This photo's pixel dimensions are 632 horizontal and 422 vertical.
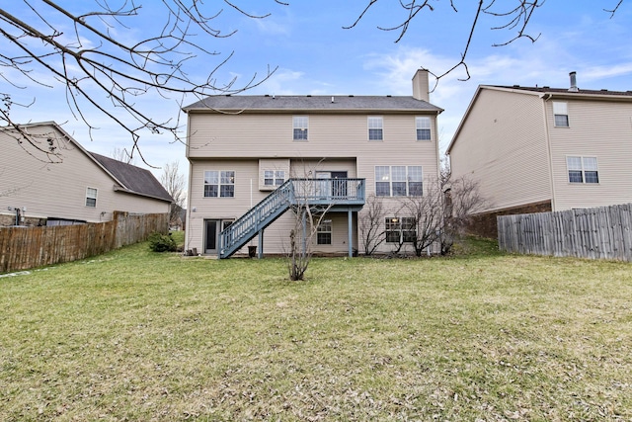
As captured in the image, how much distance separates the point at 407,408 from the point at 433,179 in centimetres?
1358

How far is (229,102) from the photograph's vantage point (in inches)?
645

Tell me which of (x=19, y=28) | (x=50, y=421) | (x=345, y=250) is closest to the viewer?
(x=19, y=28)

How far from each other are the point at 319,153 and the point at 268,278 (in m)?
8.36

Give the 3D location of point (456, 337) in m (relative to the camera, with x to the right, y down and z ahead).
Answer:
(1.95, 1.75, 4.32)

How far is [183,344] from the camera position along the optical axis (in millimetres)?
4387

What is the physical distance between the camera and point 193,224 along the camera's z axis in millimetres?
15320

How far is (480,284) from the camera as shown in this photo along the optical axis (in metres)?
7.61

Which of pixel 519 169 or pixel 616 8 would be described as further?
pixel 519 169

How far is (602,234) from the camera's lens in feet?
33.8

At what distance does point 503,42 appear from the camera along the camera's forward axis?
2.28m

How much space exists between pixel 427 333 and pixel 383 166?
11728 mm

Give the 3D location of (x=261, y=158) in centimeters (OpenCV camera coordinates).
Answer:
(-271, -259, 1542)

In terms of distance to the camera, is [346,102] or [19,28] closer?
[19,28]

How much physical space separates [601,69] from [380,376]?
4273 mm

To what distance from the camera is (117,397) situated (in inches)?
124

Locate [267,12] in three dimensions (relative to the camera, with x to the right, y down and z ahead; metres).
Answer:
(-0.36, -1.48, 2.32)

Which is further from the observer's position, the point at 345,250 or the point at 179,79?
the point at 345,250

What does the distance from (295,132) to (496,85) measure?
12725 millimetres

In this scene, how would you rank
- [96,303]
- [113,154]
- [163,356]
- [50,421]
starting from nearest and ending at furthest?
[50,421] < [163,356] < [96,303] < [113,154]

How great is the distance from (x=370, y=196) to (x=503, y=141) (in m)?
8.63

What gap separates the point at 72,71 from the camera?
229cm

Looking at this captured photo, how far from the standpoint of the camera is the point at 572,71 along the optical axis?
1620cm
